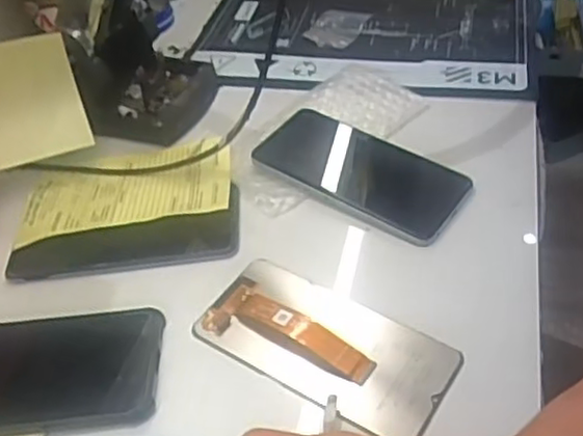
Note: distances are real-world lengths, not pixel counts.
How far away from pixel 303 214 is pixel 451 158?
0.413 feet

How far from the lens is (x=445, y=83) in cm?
60.9

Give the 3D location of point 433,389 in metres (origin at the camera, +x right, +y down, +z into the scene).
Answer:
(0.083, 0.098, 0.399)

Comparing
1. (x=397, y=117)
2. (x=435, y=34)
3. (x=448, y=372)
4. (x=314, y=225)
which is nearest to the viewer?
(x=448, y=372)

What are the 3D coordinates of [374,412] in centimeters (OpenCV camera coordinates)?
(4.8, 10.9, 39.6)

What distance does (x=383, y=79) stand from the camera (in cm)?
61.2

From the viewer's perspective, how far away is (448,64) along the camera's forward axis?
2.035 ft

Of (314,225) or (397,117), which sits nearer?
(314,225)

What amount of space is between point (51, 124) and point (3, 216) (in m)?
0.079

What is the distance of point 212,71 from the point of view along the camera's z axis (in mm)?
651

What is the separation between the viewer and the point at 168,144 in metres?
0.596

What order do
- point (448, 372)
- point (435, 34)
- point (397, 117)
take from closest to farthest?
point (448, 372) → point (397, 117) → point (435, 34)

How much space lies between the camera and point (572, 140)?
153.4cm

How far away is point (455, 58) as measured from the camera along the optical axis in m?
0.628

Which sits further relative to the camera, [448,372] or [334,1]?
[334,1]

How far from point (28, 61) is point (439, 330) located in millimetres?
357

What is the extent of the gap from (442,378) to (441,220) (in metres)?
0.125

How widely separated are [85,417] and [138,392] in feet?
0.104

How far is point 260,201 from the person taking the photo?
52.2 centimetres

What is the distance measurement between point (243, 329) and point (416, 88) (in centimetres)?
28.2

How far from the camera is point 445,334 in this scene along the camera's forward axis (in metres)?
0.424

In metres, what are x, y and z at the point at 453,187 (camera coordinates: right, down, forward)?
(0.122, -0.023, 0.507)
